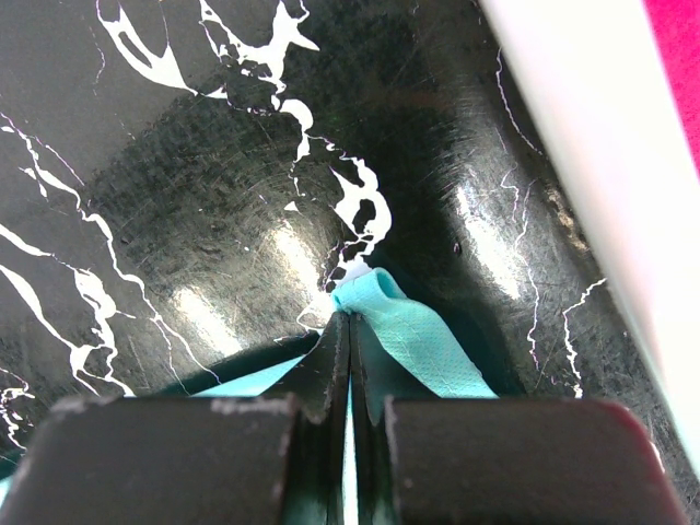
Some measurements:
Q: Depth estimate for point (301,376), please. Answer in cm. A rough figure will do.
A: The distance between the lens and point (301,376) is 9cm.
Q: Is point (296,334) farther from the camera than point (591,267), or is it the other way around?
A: Comparing how far point (296,334) and point (591,267) are from the camera, the farther is point (296,334).
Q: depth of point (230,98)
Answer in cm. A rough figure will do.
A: In this image, the depth of point (230,98) is roughly 12cm.
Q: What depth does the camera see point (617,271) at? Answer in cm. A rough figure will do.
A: Point (617,271) lies at roughly 13cm from the camera.
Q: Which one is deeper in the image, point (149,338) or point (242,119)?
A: Of point (242,119) and point (149,338), the one sitting further away is point (149,338).
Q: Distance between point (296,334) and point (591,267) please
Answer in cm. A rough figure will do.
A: The 3D distance between point (296,334) and point (591,267) comes to 10cm.
